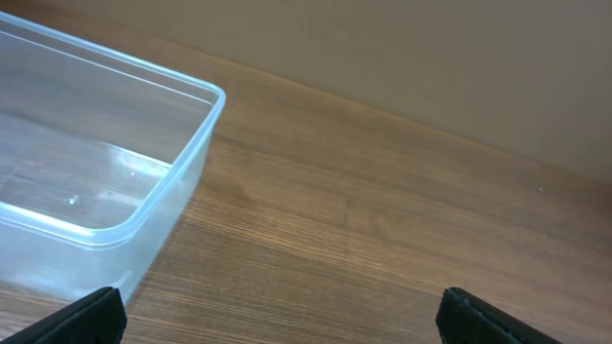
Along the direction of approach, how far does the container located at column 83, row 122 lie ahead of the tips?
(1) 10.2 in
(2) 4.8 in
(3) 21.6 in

1

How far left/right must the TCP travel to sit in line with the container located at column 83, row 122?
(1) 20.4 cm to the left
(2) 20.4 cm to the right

1

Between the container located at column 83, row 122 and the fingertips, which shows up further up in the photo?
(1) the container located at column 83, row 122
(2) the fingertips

1

